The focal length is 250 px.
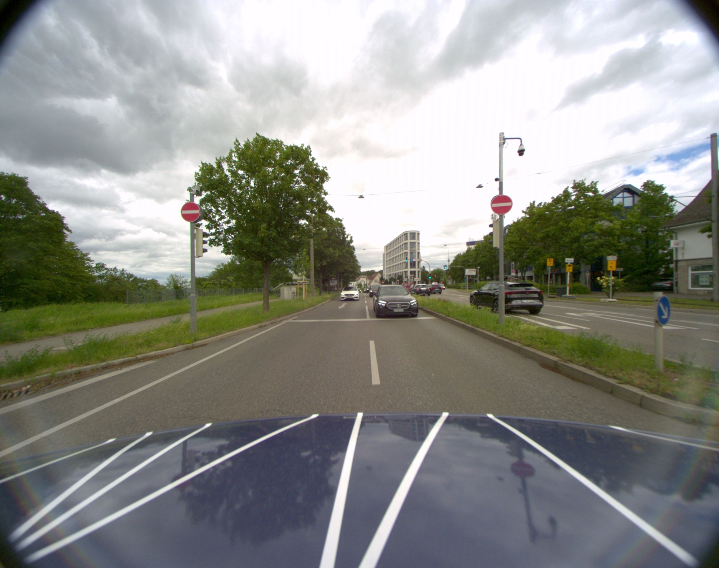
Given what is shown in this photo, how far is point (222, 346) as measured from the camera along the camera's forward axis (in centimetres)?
718

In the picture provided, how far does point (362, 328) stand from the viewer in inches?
379

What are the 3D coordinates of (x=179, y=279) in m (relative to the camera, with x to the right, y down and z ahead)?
(-54.43, -2.29, 75.55)

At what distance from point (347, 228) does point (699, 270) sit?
33.0 meters

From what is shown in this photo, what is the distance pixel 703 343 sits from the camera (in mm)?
6322

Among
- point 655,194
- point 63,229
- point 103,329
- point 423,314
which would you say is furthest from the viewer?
point 655,194

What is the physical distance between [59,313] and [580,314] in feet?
98.7

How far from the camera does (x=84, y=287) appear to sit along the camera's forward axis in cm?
3964

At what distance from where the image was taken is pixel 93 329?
927 cm

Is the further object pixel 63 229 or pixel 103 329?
pixel 63 229

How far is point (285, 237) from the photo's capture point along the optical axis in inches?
547

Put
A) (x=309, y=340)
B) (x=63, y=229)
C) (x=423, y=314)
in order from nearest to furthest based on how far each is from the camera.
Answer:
(x=309, y=340), (x=423, y=314), (x=63, y=229)

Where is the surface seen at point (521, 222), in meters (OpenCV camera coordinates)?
(27.53, -10.99, 43.21)

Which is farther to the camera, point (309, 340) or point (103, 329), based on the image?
point (103, 329)

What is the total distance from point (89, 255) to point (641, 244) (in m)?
73.9

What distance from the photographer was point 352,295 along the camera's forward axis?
24.3m

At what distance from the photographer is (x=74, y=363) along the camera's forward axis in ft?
16.4

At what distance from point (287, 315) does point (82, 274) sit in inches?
1689

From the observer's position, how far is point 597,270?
35.9m

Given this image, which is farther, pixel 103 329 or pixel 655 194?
pixel 655 194

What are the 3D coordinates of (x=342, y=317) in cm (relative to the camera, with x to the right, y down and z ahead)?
(-92, 155, 1259)

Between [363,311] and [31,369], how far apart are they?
12690mm

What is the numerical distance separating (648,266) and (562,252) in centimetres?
820
